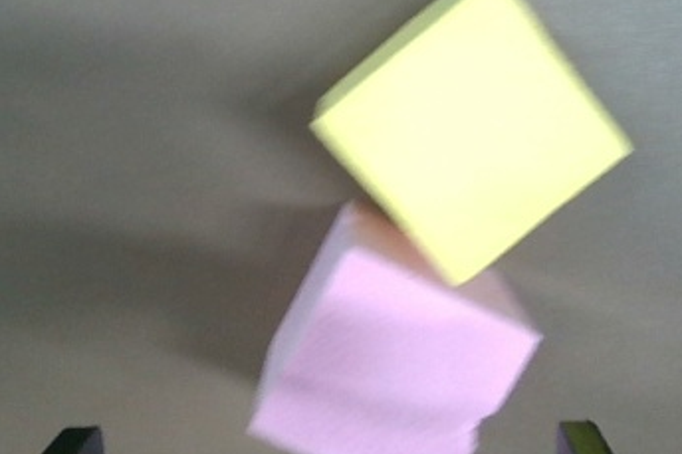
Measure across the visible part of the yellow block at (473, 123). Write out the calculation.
Actual size ≈ 6.0 cm
Edges: (378, 199), (561, 54)
Apparent size = √((561 − 378)² + (199 − 54)²) = 233 px
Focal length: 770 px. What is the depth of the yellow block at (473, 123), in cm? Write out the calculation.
Distance = focal length × actual size / apparent size = 770 × 6.0 / 233 = 19.8 cm
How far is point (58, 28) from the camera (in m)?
0.246
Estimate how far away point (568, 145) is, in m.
0.200
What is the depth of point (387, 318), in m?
0.209
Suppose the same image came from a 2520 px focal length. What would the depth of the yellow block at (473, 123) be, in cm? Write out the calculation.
Distance = focal length × actual size / apparent size = 2520 × 6.0 / 233 = 64.9 cm
